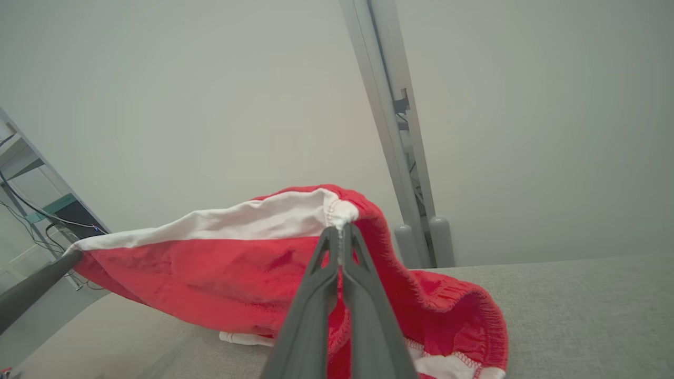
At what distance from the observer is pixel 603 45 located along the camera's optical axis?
0.301 m

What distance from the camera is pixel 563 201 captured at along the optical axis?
1.382 ft

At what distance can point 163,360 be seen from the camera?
309 millimetres

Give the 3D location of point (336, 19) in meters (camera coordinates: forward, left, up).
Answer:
(0.375, -0.002, 0.280)

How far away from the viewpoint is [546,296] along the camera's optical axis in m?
0.215

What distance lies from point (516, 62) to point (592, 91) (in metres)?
0.107

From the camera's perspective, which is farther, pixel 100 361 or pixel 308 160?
pixel 308 160

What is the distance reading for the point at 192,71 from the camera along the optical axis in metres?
0.463

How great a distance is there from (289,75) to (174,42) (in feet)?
0.676

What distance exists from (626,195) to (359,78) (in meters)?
0.455

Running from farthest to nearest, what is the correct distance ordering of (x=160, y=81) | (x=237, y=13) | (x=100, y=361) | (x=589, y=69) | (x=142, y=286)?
(x=160, y=81) > (x=237, y=13) > (x=100, y=361) > (x=589, y=69) > (x=142, y=286)

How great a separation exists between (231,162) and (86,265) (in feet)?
1.154

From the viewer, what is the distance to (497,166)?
1.400 feet

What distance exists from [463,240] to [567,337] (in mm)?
342

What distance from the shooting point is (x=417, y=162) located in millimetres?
454

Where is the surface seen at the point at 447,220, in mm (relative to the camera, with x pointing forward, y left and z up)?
(495, -214, -19)

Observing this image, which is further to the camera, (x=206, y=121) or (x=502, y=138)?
(x=206, y=121)

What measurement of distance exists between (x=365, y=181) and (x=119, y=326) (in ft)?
1.629

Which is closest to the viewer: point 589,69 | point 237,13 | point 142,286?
point 142,286

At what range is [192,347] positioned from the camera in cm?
31.1

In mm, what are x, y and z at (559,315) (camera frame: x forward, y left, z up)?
(200, -179, -83)

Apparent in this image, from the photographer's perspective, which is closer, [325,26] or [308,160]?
[325,26]

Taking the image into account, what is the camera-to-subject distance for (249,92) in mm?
471
